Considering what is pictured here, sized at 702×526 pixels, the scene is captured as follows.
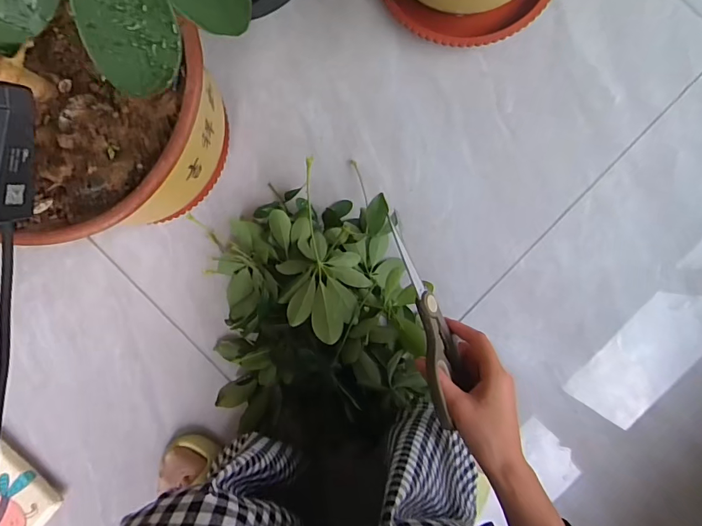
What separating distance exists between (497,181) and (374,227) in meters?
0.197

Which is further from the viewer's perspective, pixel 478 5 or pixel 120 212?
pixel 478 5

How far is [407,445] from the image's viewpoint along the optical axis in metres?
0.365

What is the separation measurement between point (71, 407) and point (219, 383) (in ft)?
0.740

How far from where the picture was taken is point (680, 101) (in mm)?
595

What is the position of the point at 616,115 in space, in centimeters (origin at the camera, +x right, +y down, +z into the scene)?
(36.9, -20.5, 61.0)

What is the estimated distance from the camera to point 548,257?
609 mm

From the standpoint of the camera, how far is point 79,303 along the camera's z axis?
65.0cm

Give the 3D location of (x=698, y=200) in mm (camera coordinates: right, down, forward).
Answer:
(478, -85, 602)

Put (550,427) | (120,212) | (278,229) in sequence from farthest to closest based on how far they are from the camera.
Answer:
(550,427), (278,229), (120,212)

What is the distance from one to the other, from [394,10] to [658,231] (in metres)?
0.467

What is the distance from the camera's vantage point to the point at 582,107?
0.618 m

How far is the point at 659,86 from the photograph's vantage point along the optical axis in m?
0.599

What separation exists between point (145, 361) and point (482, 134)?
1.917 ft

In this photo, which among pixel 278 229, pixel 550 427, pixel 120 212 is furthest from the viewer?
pixel 550 427

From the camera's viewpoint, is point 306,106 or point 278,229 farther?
point 306,106

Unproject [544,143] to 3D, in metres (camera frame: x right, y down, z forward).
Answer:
(0.274, -0.168, 0.620)

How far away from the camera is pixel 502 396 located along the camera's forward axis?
1.335ft

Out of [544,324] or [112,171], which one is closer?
[112,171]

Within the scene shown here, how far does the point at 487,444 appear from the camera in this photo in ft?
1.301

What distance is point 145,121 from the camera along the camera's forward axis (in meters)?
0.420

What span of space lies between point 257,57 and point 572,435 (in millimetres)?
696

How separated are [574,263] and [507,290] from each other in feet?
0.320
